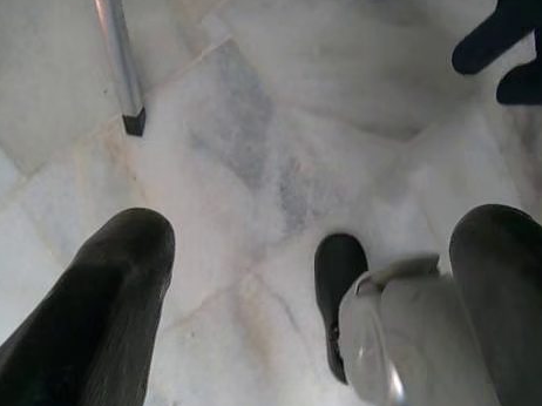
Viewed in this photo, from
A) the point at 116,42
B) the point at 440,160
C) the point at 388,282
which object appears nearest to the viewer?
the point at 388,282

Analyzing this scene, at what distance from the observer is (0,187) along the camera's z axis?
620 mm

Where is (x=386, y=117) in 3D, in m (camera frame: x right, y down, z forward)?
(0.151, -0.110, 0.614)

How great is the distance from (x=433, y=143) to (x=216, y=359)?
1.318 ft

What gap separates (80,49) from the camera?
2.024ft

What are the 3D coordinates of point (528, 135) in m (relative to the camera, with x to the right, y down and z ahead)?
(0.338, -0.088, 0.611)

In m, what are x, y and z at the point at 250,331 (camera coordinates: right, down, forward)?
(-0.026, 0.169, 0.613)

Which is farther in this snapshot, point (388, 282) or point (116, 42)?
point (116, 42)

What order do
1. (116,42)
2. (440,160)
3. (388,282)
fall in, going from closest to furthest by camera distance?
1. (388,282)
2. (116,42)
3. (440,160)

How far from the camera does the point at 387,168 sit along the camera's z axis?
61.3 centimetres

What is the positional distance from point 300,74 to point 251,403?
17.17 inches

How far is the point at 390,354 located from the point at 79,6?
1.918 ft

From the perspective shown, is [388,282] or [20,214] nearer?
[388,282]

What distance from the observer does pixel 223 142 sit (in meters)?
0.615

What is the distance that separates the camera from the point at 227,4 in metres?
0.615

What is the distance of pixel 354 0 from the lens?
615mm

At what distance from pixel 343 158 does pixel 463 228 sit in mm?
518

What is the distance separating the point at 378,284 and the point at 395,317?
0.288 ft

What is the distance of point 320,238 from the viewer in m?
0.613

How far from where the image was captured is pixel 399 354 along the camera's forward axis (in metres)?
0.240

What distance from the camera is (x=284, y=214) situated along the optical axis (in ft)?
2.015

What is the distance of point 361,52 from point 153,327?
585 mm

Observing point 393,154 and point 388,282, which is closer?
point 388,282
